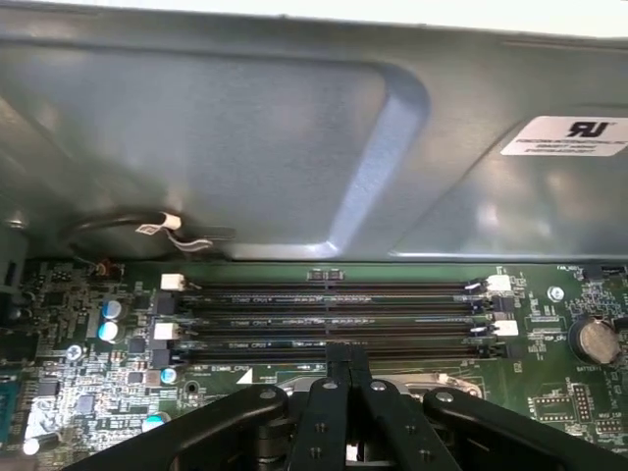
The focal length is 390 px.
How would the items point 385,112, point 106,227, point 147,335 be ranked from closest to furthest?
1. point 385,112
2. point 106,227
3. point 147,335

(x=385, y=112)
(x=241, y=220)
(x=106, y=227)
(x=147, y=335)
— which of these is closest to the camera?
(x=385, y=112)

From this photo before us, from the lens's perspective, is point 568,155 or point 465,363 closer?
point 568,155

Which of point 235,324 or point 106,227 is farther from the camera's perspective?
point 235,324

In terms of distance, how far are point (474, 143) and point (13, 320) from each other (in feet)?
0.61

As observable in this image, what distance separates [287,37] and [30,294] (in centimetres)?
17.3

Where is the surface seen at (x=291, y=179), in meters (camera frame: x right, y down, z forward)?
(-0.007, -0.018, 0.116)

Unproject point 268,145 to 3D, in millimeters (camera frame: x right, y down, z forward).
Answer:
(-12, -24, 97)

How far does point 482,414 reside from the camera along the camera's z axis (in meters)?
0.10

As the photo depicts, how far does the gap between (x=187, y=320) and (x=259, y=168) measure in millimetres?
89

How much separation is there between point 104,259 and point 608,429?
0.795ft

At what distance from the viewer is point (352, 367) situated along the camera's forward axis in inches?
5.29

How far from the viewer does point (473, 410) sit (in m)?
0.10

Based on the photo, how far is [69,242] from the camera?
142 mm

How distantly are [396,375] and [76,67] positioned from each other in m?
0.16

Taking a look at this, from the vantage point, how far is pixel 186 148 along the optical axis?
3.85 inches

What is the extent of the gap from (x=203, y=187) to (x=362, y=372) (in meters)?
0.08

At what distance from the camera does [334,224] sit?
0.15 metres

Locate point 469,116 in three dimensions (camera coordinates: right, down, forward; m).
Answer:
(0.033, -0.026, 0.081)

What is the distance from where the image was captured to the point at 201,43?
63 millimetres

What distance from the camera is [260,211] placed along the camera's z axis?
0.14 m

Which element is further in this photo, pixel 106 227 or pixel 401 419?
pixel 106 227

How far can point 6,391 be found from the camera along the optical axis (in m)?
0.16
